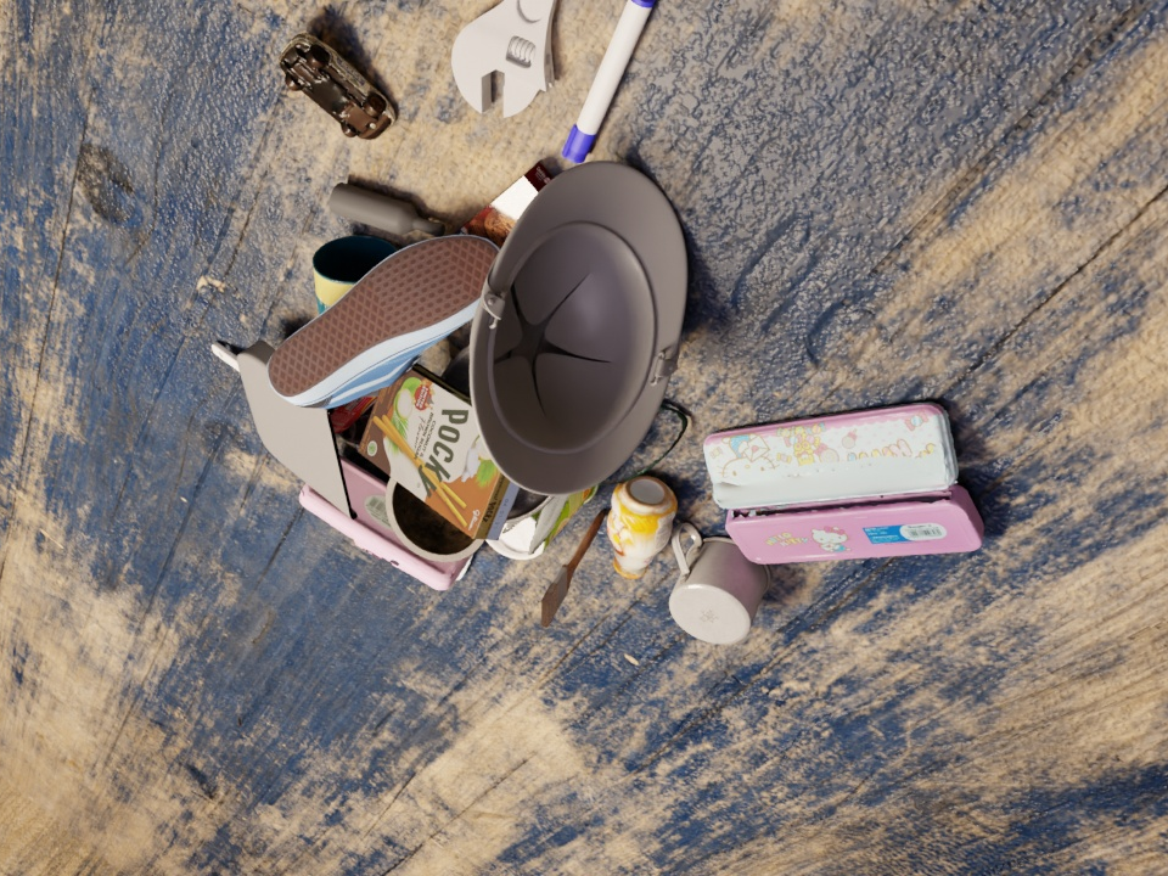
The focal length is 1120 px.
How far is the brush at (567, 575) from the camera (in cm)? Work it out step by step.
Opposite edges: (605, 508), (540, 623)
True span across the line of sight ≈ 13.0 cm
Span in pixels = sqrt((605 - 540)^2 + (623 - 508)^2) = 132 px
Distance from the camera = focal length * true span / span in pixels = 1120 * 13.0 / 132 = 110.3 cm
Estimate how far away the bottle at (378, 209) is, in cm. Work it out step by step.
Opposite edges: (329, 196), (443, 232)
True span across the line of sight ≈ 11.1 cm
Span in pixels = sqrt((443 - 329)^2 + (232 - 196)^2) = 120 px
Distance from the camera = focal length * true span / span in pixels = 1120 * 11.1 / 120 = 103.6 cm
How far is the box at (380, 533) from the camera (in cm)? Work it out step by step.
Opposite edges: (305, 484), (449, 588)
True span across the line of sight ≈ 20.4 cm
Span in pixels = sqrt((449 - 305)^2 + (588 - 484)^2) = 178 px
Distance from the camera = focal length * true span / span in pixels = 1120 * 20.4 / 178 = 128.4 cm
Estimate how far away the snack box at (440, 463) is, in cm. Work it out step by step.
Opposite edges: (377, 397), (513, 501)
True span across the line of sight ≈ 15.9 cm
Span in pixels = sqrt((513 - 377)^2 + (501 - 397)^2) = 171 px
Distance from the camera = focal length * true span / span in pixels = 1120 * 15.9 / 171 = 104.1 cm
